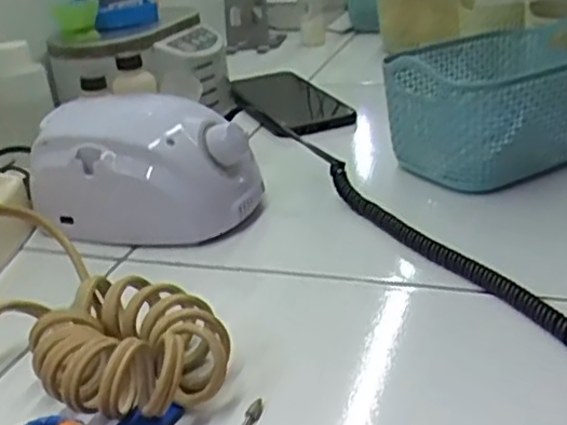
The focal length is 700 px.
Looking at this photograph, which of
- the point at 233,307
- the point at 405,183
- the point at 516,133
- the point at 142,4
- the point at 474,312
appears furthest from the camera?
the point at 142,4

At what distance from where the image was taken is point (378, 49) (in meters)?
0.880

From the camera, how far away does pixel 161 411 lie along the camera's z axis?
29.7cm

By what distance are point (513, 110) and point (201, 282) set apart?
233 millimetres

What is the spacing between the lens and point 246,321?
42.1cm

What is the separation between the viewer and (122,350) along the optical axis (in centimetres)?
29.7

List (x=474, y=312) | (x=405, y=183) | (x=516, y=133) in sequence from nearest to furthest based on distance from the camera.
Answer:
(x=474, y=312)
(x=516, y=133)
(x=405, y=183)

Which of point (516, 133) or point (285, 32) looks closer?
point (516, 133)

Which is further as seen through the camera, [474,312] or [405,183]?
[405,183]

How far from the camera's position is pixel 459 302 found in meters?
0.384

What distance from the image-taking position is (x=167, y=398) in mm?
296

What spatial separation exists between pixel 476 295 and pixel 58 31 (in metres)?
0.437

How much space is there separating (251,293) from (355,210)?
4.15 inches

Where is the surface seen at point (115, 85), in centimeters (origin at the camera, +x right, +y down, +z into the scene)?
(-14.1, -10.7, 59.9)

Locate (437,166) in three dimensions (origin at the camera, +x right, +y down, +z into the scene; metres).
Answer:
(0.110, -0.033, 0.497)

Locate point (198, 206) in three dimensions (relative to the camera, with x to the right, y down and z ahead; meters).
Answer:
(-0.054, -0.004, 0.452)

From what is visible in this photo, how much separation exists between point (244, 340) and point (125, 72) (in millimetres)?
279

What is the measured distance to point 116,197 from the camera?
1.498 feet

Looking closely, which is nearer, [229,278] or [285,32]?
[229,278]

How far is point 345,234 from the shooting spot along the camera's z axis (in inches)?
19.24

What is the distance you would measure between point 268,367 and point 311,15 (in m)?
0.603

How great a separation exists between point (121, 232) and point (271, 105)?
0.321m

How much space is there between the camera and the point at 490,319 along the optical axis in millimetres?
364
